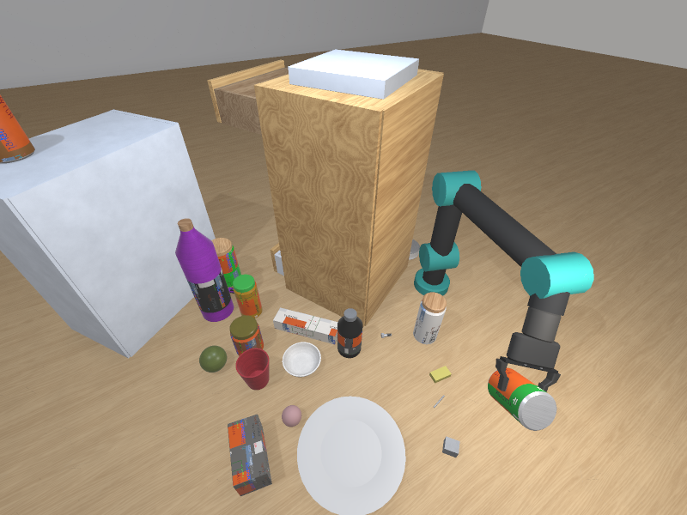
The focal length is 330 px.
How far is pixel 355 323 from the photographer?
0.777 m

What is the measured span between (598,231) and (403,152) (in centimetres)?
102.8

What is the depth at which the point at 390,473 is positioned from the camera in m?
0.645

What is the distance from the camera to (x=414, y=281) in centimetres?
102.9

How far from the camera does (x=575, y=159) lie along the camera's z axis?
5.616 feet

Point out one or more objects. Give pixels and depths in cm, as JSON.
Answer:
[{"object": "block", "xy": [451, 446], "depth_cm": 67.0}, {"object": "jar", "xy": [246, 334], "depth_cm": 77.9}, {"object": "can", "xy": [524, 400], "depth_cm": 58.7}, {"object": "bowl", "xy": [301, 359], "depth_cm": 83.6}]

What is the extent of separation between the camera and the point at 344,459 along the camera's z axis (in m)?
0.668

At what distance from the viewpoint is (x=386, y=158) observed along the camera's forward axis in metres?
0.614

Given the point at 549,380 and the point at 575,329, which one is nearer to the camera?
the point at 549,380

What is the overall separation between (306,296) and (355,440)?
0.418 meters

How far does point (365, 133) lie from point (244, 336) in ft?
1.722

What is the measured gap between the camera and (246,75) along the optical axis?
801 millimetres

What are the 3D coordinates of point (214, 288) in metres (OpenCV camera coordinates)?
(-0.333, 0.081, 0.850)

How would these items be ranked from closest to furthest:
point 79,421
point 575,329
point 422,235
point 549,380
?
1. point 549,380
2. point 79,421
3. point 575,329
4. point 422,235

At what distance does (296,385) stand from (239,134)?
1.606 meters

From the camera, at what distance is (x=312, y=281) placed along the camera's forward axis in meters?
0.919

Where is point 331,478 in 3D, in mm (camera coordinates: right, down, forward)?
(-23, 431, 644)

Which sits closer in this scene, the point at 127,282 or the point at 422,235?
the point at 127,282
